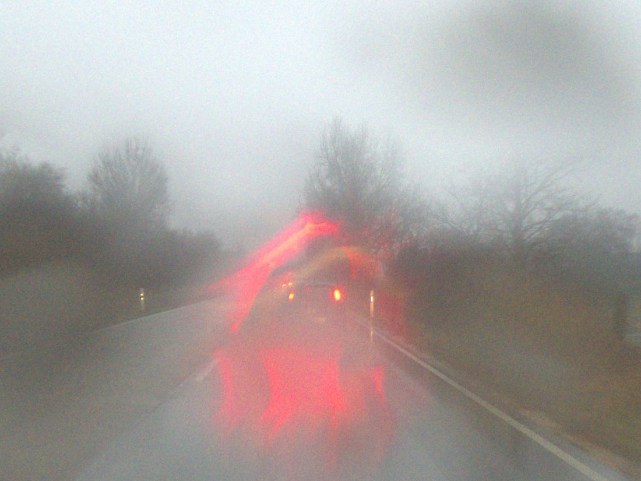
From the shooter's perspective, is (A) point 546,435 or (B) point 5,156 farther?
(B) point 5,156

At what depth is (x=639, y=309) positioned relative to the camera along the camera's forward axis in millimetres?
21417

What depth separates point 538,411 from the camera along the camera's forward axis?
444 inches

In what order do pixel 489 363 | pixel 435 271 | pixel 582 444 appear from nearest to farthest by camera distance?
pixel 582 444
pixel 489 363
pixel 435 271

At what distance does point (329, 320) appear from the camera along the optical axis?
74.3 ft

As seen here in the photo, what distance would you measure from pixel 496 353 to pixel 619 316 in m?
4.55

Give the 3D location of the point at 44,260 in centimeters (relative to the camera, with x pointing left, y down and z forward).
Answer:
(1043, 72, 3547)

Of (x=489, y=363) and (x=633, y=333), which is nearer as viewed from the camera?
(x=489, y=363)

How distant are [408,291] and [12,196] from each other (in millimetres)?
21370

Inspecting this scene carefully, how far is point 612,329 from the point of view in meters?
21.6

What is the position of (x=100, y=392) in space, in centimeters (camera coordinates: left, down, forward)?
(286, 188, 1216)

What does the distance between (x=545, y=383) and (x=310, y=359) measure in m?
9.63

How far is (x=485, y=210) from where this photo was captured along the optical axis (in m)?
31.4

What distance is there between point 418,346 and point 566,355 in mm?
3507

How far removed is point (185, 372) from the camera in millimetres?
15170

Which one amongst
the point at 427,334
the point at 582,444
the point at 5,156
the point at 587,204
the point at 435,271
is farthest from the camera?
the point at 435,271

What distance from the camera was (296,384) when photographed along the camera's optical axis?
73.7 feet

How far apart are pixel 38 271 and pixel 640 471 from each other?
100 feet

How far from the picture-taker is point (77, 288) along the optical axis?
4076 centimetres

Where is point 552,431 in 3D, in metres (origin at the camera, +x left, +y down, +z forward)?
(-2.42, 1.90, 9.78)

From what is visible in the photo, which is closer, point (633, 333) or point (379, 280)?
point (633, 333)

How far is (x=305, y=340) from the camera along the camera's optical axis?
74.1 feet

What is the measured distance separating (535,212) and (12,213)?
17781mm
